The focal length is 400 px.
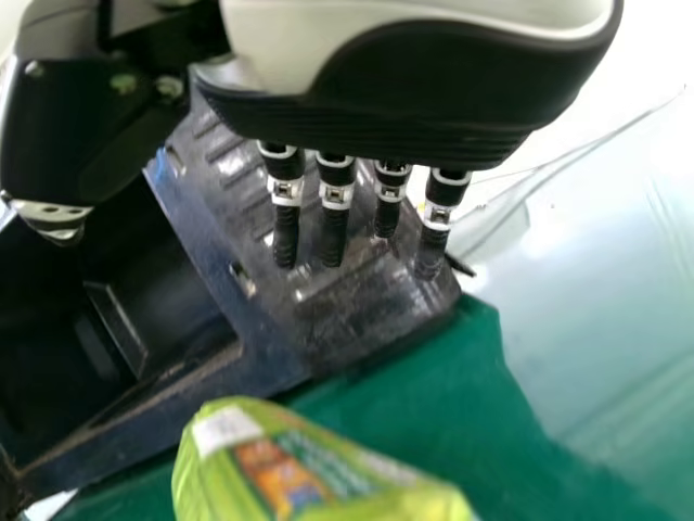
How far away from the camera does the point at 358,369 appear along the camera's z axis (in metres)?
0.226

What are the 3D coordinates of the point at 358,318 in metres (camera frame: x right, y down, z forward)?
(-0.010, 0.035, 0.216)

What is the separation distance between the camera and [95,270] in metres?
0.476

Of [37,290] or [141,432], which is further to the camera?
[37,290]

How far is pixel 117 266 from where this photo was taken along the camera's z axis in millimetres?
479

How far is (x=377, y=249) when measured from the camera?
8.18 inches

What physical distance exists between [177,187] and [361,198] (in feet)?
0.359

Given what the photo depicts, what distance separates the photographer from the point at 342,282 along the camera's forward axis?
0.697ft

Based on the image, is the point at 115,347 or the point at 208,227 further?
the point at 115,347

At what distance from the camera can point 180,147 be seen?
0.662 ft

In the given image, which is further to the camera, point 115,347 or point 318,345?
point 115,347

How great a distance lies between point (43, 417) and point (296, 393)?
1.109 ft

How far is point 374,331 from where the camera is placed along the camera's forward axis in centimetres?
21.6

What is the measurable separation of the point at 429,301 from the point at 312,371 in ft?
0.254

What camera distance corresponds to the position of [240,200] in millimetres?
207

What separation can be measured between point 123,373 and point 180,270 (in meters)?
0.167

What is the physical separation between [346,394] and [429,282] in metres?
0.080

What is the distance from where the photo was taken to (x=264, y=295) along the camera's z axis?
22.0cm

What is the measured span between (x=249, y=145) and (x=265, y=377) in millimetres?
142

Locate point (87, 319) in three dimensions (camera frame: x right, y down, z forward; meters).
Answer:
(-0.391, 0.088, 0.461)

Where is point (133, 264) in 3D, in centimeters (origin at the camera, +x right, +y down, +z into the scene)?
(-32.2, 1.3, 48.2)
